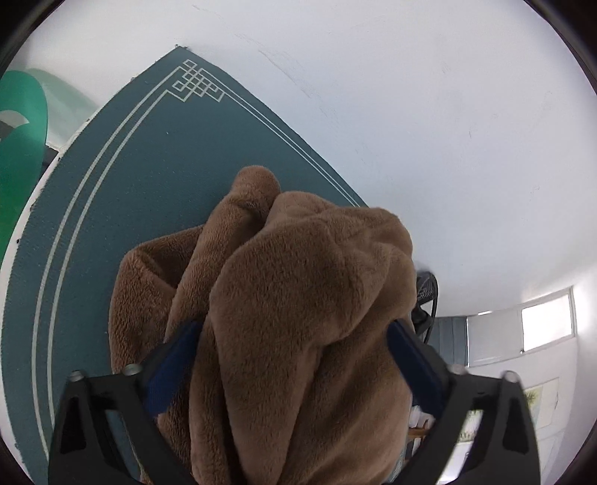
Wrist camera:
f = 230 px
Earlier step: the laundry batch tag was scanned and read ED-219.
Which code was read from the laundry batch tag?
ED-219
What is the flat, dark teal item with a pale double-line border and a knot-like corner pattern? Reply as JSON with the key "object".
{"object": "mat"}
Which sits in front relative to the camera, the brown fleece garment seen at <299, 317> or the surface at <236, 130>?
The brown fleece garment seen at <299, 317>.
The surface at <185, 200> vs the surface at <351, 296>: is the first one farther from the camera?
Yes.
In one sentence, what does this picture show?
It shows a gripper's view of a crumpled brown fuzzy cloth lying over a dark teal mat on a white surface.
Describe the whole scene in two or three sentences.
A fuzzy brown cloth item lies bunched up over a dark teal mat with a pale double-line border on a white surface. The two fingers of a gripper reach in from the bottom of the view, one on each side of the cloth. A green object sits at the left edge, and a bright window is visible in the background at the right.
